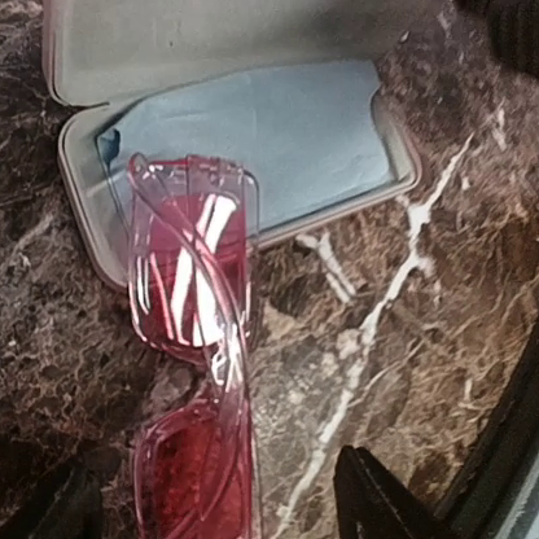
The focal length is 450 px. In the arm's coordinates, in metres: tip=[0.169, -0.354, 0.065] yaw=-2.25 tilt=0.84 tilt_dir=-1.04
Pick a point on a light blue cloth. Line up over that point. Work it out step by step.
Light blue cloth: pixel (296, 126)
Where the gripper would land: (164, 450)
Error right in the image: about 0.054 m
Error up in the image: about 0.130 m
Image right, in the arm's axes = (cos(yaw), sin(yaw)) = (cos(-2.25), sin(-2.25)) = (-0.628, -0.778)
Image up, in the arm's axes = (-sin(yaw), cos(yaw)) = (0.778, -0.628)
Move = error right * image right + error up * image up = 0.054 * (-0.628, -0.778) + 0.130 * (0.778, -0.628) = (0.067, -0.124) m
Goal = tip + move = (0.169, -0.354) + (0.067, -0.124) = (0.236, -0.478) m
Length of the move = sqrt(0.067^2 + (-0.124)^2) = 0.141 m
Lined up before the move (within 0.02 m)? 0.141 >= 0.02, so no
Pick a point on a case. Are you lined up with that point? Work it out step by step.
Case: pixel (158, 9)
Where the gripper would land: (164, 450)
Error right in the image: about -0.020 m
Error up in the image: about 0.127 m
Image right, in the arm's axes = (cos(yaw), sin(yaw)) = (cos(-2.25), sin(-2.25)) = (-0.628, -0.778)
Image up, in the arm's axes = (-sin(yaw), cos(yaw)) = (0.778, -0.628)
Move = error right * image right + error up * image up = -0.020 * (-0.628, -0.778) + 0.127 * (0.778, -0.628) = (0.111, -0.064) m
Goal = tip + move = (0.169, -0.354) + (0.111, -0.064) = (0.280, -0.418) m
Length of the move = sqrt(0.111^2 + (-0.064)^2) = 0.128 m
Lined up (within 0.02 m)? 0.128 >= 0.02, so no
